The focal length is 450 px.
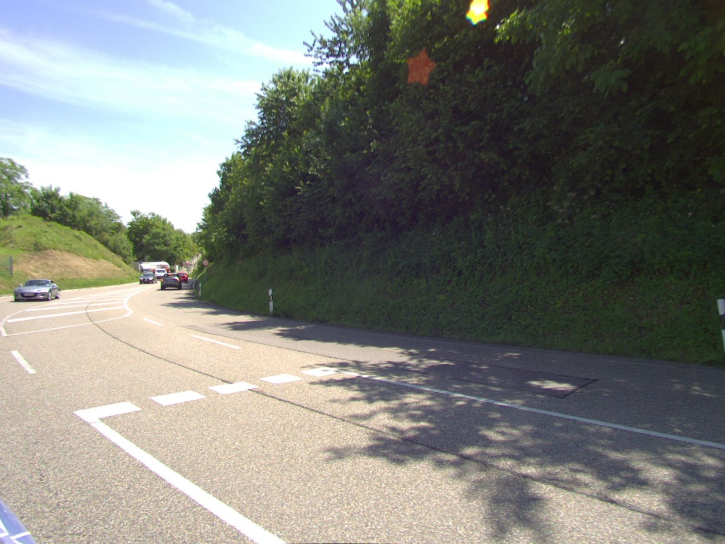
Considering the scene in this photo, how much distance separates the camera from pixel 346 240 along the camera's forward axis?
1907cm

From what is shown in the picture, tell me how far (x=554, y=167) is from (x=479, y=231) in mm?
2869

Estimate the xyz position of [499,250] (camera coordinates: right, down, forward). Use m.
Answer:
(3.75, -0.58, 12.56)

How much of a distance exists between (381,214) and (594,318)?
977 cm

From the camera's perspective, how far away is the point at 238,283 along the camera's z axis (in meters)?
26.0

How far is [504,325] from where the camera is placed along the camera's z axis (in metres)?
10.6

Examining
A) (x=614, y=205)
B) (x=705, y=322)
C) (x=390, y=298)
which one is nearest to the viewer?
(x=705, y=322)

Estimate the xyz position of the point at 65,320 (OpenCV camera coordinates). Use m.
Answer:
(-8.91, 1.43, 13.17)

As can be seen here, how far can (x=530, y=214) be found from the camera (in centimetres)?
1353

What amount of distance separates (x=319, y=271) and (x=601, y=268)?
11.0 metres

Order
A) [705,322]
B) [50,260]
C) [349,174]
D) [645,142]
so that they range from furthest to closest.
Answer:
[50,260], [349,174], [645,142], [705,322]

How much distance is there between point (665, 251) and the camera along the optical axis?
10.1 meters

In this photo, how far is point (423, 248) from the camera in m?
15.0

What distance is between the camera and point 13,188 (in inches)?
2400

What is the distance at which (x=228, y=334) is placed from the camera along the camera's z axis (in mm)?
10441

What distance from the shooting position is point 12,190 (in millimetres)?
61213

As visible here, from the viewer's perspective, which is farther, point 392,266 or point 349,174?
point 349,174

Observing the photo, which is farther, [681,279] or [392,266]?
[392,266]

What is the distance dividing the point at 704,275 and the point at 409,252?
25.9ft

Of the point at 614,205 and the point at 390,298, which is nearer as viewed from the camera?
the point at 614,205

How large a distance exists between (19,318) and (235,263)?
1675 centimetres

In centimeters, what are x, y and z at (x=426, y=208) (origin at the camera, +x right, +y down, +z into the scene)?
(227, -219, 1623)

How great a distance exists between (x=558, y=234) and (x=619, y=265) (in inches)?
67.4
